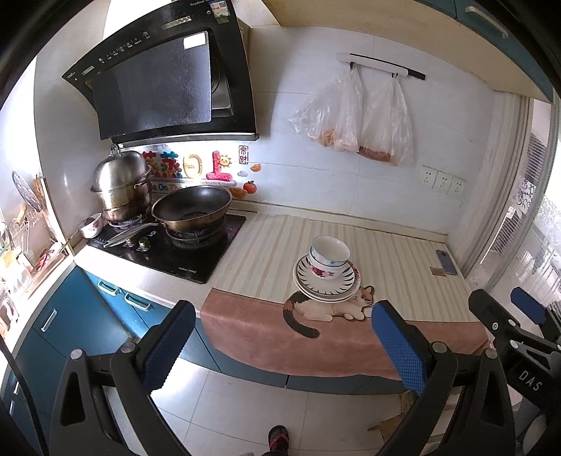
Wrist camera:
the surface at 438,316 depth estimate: 53.0 cm.
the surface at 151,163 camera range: 92.2 cm.
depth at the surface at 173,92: 50.2 cm.
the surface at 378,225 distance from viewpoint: 89.4 cm.
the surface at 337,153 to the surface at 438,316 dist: 69.2 cm.
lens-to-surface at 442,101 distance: 52.0 cm.
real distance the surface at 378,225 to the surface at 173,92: 95.6 cm.
